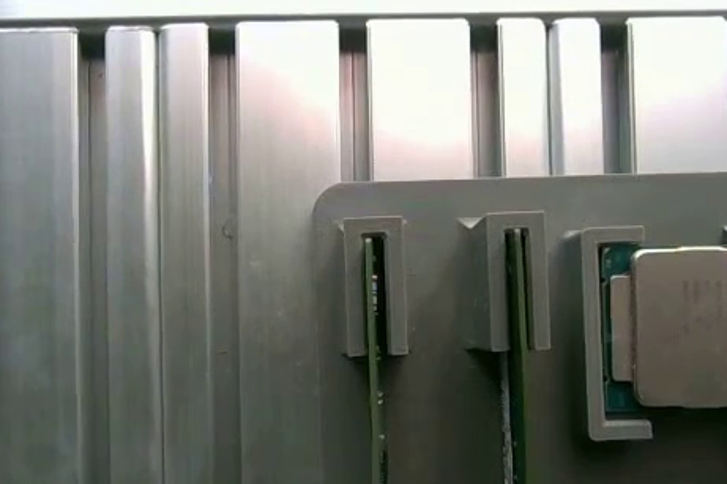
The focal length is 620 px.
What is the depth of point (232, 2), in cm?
18.8
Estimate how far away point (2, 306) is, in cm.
18.5
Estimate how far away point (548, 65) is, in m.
0.189
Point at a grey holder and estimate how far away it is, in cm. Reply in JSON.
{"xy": [488, 246], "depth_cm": 15.9}
